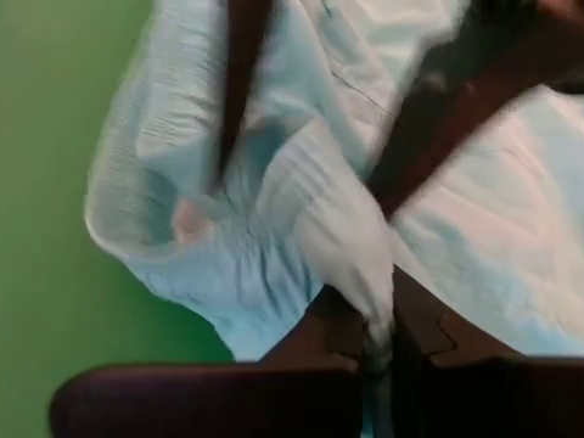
the spot at pixel (337, 298) z distance from camera:
8.0 cm.
range to the spot at pixel (371, 123):
23.7 cm.
farther of the spot at pixel (364, 155) and the spot at pixel (99, 175):
The spot at pixel (364, 155).
